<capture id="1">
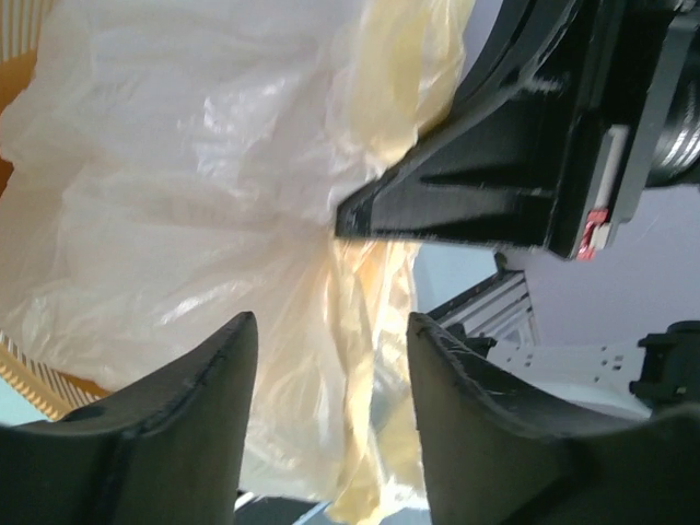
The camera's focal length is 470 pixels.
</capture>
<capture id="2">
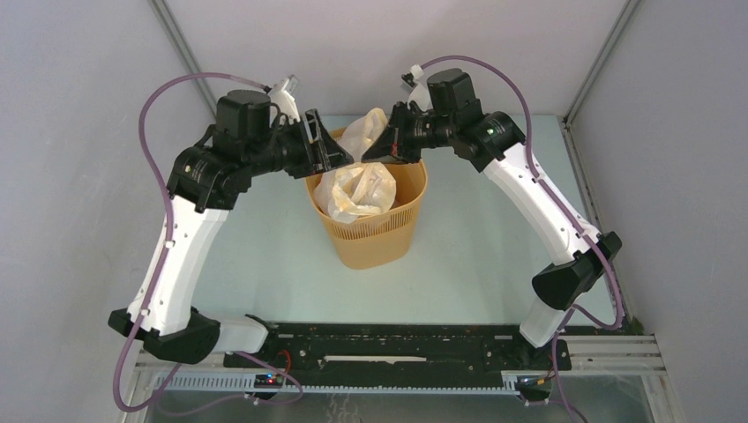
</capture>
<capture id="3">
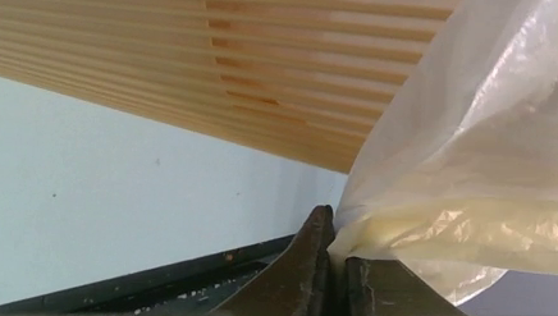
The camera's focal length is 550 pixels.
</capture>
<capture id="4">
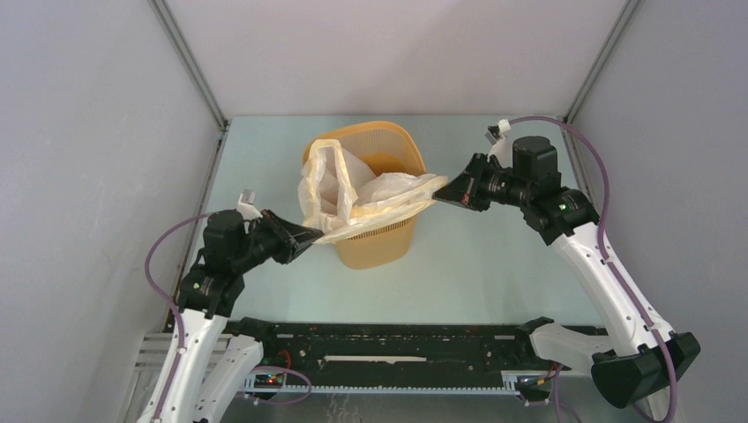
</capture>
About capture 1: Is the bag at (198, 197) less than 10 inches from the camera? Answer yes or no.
Yes.

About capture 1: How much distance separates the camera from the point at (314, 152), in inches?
6.9

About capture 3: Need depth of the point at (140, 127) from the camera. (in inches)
16.6

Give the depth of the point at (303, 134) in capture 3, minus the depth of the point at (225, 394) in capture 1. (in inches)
2.7

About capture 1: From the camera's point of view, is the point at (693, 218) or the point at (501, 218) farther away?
point at (693, 218)

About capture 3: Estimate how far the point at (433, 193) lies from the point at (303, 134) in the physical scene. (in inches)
2.3

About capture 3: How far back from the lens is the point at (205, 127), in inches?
8.0

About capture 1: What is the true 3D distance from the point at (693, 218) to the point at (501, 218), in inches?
25.8

